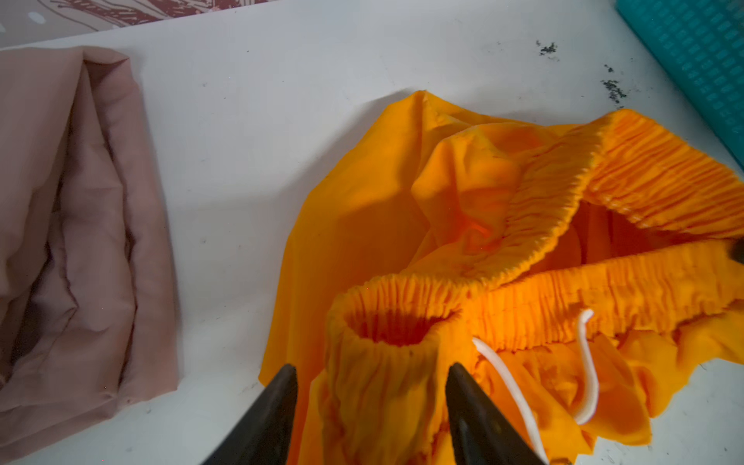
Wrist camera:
Q: To fix the centring error on the white drawstring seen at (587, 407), should the camera be rotated left or right?
A: right
Q: After turning this image 90 degrees to the left, is the white drawstring in the bottom or top half?
A: top
